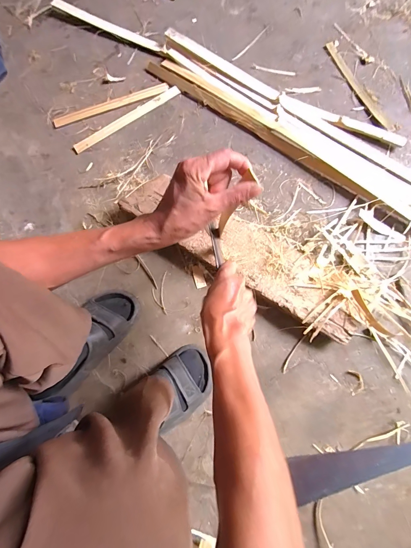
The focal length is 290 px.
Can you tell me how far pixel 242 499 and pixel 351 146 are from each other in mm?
748

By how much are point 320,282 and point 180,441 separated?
1.372 feet

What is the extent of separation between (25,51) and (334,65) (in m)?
0.842

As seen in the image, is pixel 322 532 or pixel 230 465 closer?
pixel 230 465

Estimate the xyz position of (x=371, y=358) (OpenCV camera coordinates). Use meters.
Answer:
(0.340, 0.173, 0.585)

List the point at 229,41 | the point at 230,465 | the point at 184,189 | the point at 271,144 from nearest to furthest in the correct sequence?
the point at 230,465 < the point at 184,189 < the point at 271,144 < the point at 229,41

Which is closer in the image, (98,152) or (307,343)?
(307,343)

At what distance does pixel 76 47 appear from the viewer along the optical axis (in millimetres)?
792

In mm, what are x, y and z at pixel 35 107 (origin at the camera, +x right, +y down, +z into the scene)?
(-437, -428, 736)

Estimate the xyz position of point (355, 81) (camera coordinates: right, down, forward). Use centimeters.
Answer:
(38.5, -49.3, 73.3)

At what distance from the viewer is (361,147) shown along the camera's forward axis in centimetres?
68.7

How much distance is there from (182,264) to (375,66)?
2.365ft

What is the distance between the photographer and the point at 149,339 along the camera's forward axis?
1.983ft

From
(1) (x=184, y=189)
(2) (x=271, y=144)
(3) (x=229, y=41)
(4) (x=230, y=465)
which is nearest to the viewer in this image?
(4) (x=230, y=465)

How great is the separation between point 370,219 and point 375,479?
0.521 meters

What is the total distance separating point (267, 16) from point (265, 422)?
101.7 cm

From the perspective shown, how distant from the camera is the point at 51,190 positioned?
2.271 ft

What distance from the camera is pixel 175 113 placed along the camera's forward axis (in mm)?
721

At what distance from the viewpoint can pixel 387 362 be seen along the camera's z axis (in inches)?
22.94

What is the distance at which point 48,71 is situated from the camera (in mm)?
767

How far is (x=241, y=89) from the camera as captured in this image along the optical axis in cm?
72.3

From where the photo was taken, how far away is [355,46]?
2.467 feet

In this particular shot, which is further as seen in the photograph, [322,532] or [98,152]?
[98,152]
